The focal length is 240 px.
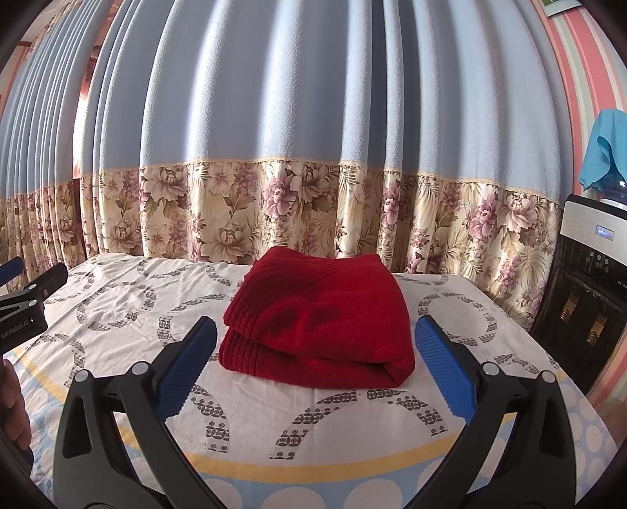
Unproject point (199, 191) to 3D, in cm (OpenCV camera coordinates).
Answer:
(-32.8, -16.9, 62.5)

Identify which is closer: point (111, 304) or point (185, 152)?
point (111, 304)

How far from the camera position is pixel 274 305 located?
246 mm

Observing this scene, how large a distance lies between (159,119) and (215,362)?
769 millimetres

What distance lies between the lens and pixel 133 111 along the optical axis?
563mm

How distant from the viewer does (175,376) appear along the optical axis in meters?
0.063

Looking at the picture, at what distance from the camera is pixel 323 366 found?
0.753ft

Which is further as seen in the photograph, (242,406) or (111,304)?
(111,304)

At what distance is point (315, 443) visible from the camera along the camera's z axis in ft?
0.542

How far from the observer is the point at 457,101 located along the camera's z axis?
0.552 metres

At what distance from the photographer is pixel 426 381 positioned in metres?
0.234

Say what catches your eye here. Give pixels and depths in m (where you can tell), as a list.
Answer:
- water dispenser (588, 274)
- teal cloth (604, 149)
- blue curtain (314, 98): 0.598 m
- red knitted garment (318, 317): 0.248 m
- tablecloth (353, 423): 0.187 m

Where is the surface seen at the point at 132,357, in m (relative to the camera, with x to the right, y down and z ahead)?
(-0.233, 0.137, 0.222)

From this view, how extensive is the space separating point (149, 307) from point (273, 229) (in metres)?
0.391

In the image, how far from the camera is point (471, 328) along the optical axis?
1.080 ft

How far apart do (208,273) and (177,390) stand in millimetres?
452

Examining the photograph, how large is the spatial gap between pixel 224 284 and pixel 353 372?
12.10 inches

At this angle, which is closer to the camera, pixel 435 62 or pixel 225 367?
pixel 225 367
